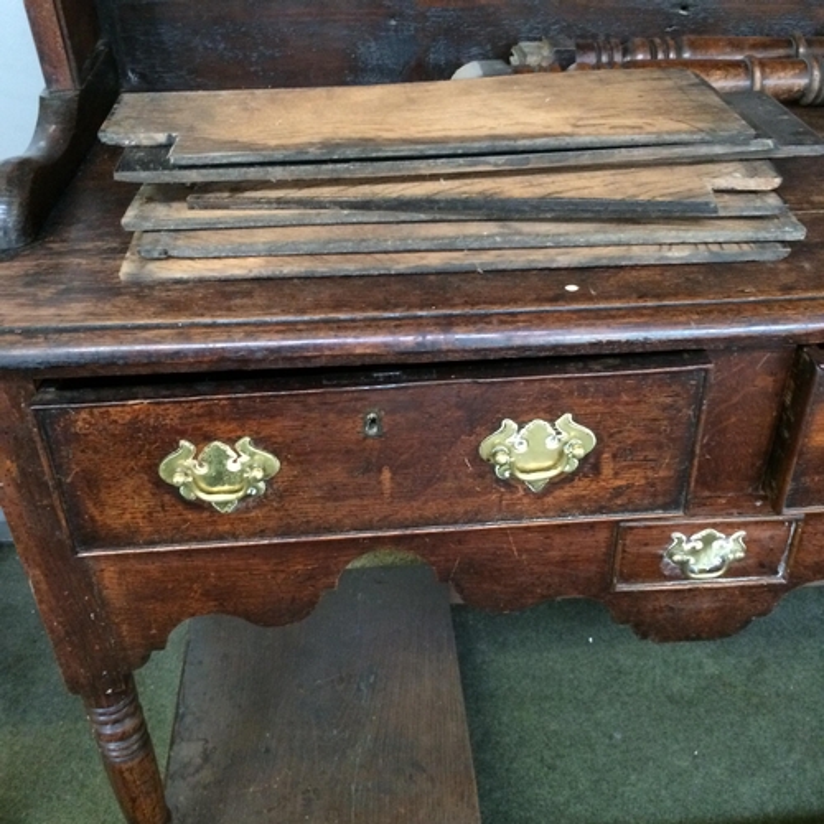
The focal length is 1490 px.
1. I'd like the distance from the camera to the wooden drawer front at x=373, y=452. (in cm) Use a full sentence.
The camera sees the wooden drawer front at x=373, y=452 at a depth of 128.9 centimeters.
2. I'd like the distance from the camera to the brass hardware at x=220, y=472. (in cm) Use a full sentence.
The camera sees the brass hardware at x=220, y=472 at a depth of 128.3 centimeters.
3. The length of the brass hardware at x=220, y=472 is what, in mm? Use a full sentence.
At full length, the brass hardware at x=220, y=472 measures close to 103 millimeters.
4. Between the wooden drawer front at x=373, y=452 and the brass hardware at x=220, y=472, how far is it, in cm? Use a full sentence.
From the brass hardware at x=220, y=472 to the wooden drawer front at x=373, y=452 it is 13.3 centimeters.
